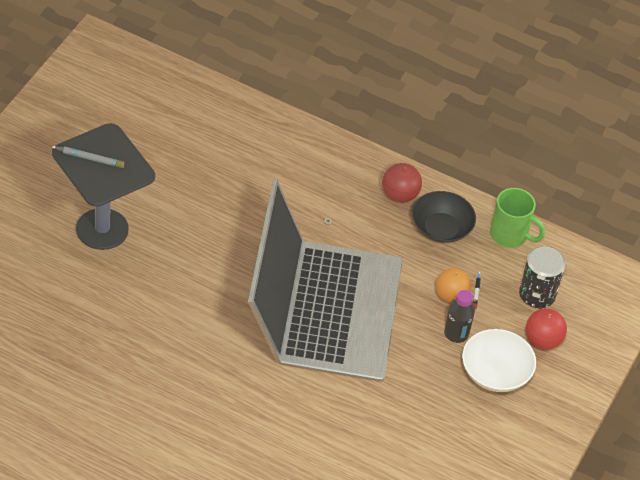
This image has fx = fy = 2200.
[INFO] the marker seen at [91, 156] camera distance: 4.2 m
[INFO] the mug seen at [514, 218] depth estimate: 4.3 m
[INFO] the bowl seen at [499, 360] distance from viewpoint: 4.2 m
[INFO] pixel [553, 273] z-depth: 4.2 m
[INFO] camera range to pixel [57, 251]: 4.3 m
